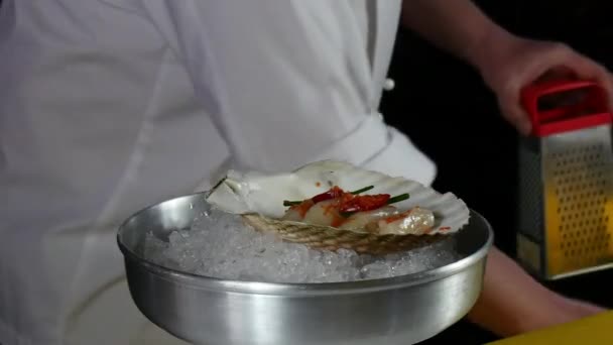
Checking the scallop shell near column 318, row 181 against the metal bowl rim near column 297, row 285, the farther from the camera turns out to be the scallop shell.
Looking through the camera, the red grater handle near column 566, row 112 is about 53.2 in away.
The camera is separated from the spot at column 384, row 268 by 23.3 in.
